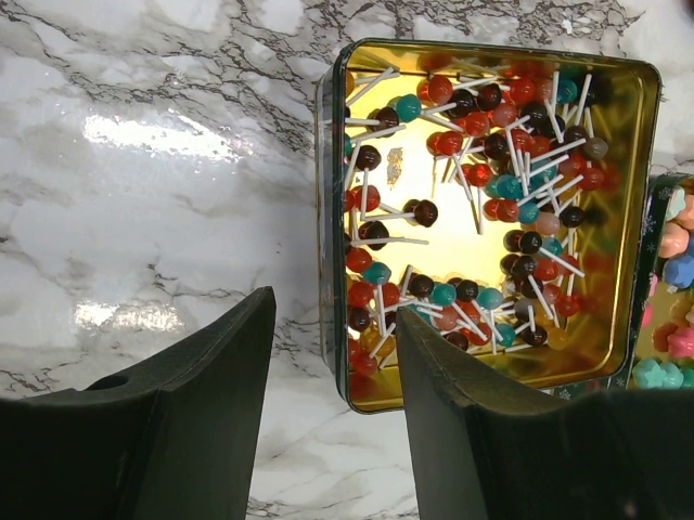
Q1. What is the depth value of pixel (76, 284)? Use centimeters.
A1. 21.1 cm.

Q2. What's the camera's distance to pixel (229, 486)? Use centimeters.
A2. 9.8 cm.

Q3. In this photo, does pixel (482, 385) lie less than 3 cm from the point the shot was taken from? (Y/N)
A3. N.

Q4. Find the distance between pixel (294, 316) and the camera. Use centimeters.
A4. 24.4 cm.

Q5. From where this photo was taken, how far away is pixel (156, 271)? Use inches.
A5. 8.7 in.

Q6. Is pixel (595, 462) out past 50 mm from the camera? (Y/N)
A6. N.

